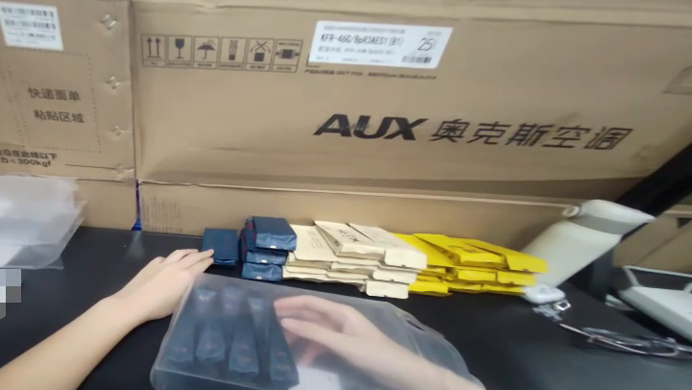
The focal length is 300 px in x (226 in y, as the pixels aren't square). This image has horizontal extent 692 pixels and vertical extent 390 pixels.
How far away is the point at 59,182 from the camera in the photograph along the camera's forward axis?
31.9 centimetres

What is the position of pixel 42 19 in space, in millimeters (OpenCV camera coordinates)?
(-306, -259, 257)

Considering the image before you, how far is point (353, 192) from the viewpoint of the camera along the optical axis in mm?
516

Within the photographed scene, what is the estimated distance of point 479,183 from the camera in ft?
1.885

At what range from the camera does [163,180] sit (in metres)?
0.403

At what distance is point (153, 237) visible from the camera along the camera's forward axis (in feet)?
1.478

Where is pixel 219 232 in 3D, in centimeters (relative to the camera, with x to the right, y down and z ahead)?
(-18.4, 7.4, 45.0)

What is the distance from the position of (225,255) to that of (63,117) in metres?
0.331

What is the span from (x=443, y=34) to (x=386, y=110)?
10.2cm

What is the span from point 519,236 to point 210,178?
0.528 metres

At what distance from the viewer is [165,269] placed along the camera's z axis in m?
0.296

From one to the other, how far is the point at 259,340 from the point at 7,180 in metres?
0.435

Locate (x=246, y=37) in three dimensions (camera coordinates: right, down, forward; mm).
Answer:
(-107, -230, 355)

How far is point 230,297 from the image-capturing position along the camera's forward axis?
287 millimetres

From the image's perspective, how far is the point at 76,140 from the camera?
32.4 centimetres

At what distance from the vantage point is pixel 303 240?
18.24 inches
